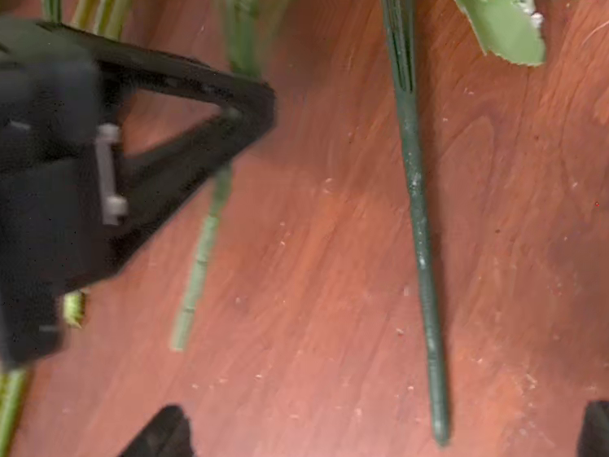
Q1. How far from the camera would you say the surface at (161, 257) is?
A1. Its depth is about 282 mm.

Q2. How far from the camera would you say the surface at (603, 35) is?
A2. Its depth is about 210 mm.

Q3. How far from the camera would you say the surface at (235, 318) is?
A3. Its depth is about 260 mm.

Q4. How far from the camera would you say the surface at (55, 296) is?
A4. Its depth is about 143 mm.

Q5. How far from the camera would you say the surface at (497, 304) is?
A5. Its depth is about 213 mm.

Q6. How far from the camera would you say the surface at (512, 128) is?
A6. Its depth is about 220 mm.

